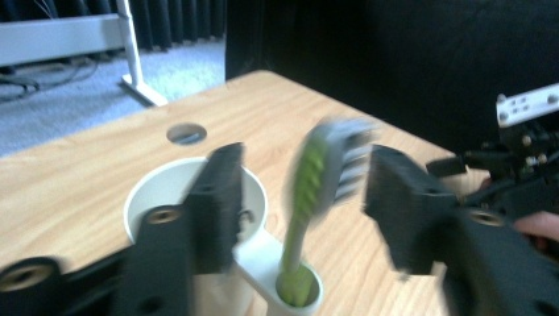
[request] Check whether the round side socket near (298, 287) lies at a greater depth than the spot at (295, 145). Yes or no?
[reply] No
[request] Give the depth of the spot at (405, 123) relative to the camera. I need it in inches.
[reply] It's about 47.5 inches away.
[request] Distance from camera to the spot at (12, 125): does it exceed 70 inches? Yes or no?
[reply] No
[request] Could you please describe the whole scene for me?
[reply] Dark gripper fingers reach over a light wooden tabletop, close to a blurry green and grey object that stands in a small round white holder. The small holder is joined to a larger white cup-like container, and there is a round grey fitting in the table behind it. In the background there are a white table leg, a greyish carpet and a large black surface, with part of another mechanical device at the right.
[request] whats closer to the camera the spot at (462, 285) or the spot at (397, 206)
[reply] the spot at (462, 285)
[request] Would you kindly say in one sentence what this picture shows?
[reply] The picture shows a dark gripper around a green and grey object at a white cup-like holder on a wooden table.
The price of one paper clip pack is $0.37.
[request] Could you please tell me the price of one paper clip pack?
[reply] The price of one paper clip pack is $0.37.
